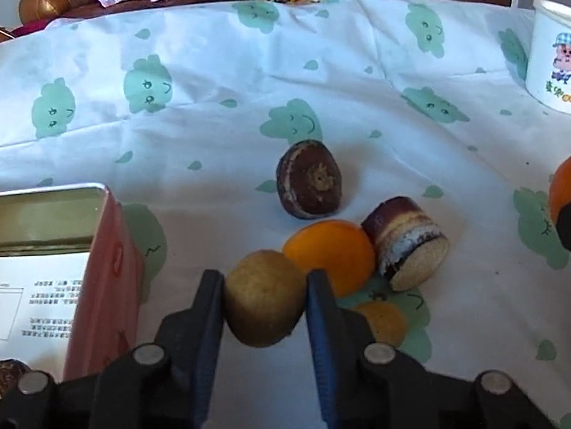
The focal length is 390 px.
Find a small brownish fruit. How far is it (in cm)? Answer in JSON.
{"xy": [265, 307], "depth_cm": 10.2}
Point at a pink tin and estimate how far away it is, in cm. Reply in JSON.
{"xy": [111, 263], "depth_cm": 14.0}
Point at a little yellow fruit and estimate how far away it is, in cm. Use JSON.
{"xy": [383, 320], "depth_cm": 13.7}
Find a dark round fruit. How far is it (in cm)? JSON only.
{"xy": [309, 179], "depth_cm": 19.9}
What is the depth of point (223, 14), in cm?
33.4
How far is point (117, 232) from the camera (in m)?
0.15
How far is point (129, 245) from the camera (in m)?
0.17
